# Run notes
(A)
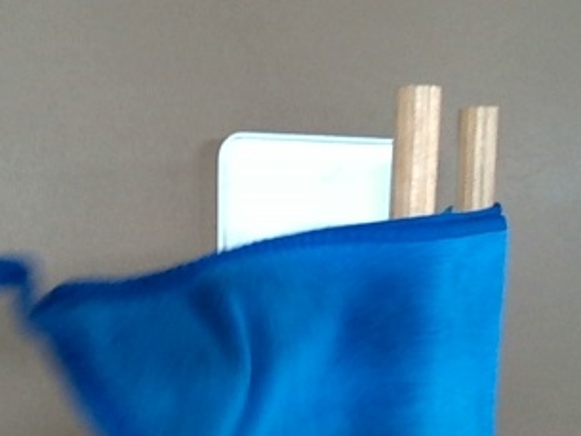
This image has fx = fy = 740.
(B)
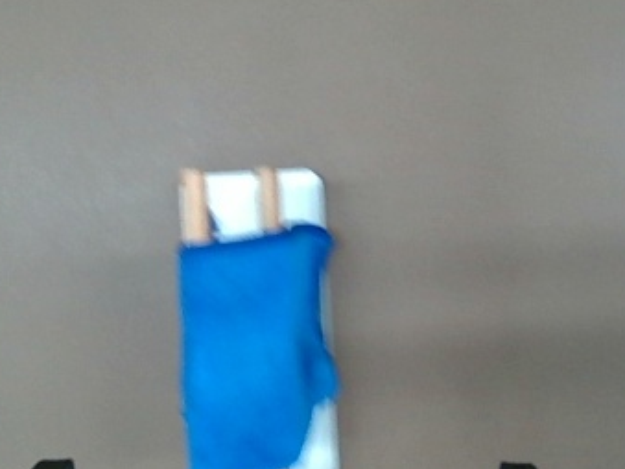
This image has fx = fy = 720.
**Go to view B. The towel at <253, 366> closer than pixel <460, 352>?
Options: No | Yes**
Yes

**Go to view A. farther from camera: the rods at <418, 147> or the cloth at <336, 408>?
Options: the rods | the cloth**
the rods

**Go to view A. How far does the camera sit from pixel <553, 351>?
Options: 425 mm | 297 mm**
425 mm

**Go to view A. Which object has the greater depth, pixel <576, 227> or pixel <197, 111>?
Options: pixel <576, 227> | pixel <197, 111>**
pixel <576, 227>

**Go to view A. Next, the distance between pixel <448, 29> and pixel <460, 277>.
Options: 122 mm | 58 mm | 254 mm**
254 mm

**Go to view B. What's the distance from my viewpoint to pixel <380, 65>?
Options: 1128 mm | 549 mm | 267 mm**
549 mm

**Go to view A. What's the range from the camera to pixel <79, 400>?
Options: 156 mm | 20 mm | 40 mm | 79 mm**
156 mm

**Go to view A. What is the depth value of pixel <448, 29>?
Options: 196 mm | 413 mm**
413 mm

